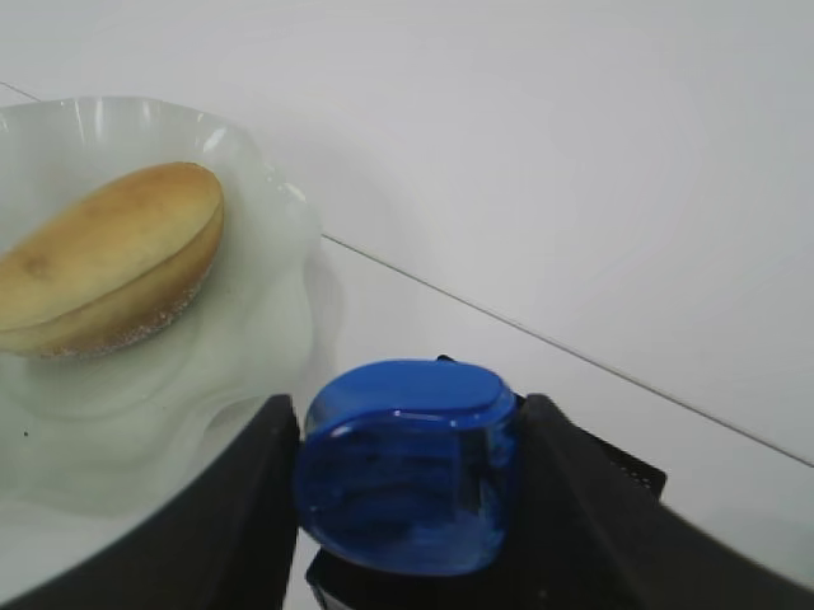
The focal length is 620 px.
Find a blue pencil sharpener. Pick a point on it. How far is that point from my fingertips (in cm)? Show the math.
Where the fingertips would meet: pixel (403, 411), depth: about 12.1 cm
Blue pencil sharpener: pixel (407, 467), depth: about 10.7 cm
Ahead = object depth - fingertip depth = 10.7 - 12.1 = -1.4 cm
Right of the fingertips: about 0.1 cm
Down from the fingertips: about 0.6 cm
Straight-line distance = sqrt(ahead^2 + right^2 + down^2) = sqrt((-1.4)^2 + 0.1^2 + 0.6^2) = 1.5 cm
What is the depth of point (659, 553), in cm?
6.9
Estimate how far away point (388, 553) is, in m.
0.114
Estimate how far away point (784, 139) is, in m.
0.409
